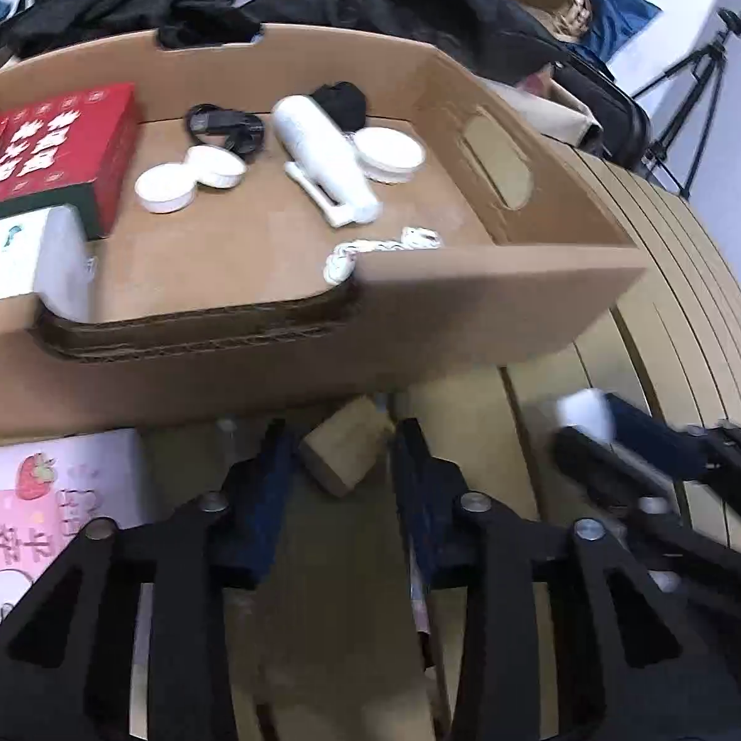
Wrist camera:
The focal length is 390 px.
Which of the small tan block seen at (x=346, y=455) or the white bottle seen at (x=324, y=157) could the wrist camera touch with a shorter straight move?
The small tan block.

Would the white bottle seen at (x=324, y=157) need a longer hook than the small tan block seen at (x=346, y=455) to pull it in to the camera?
Yes.

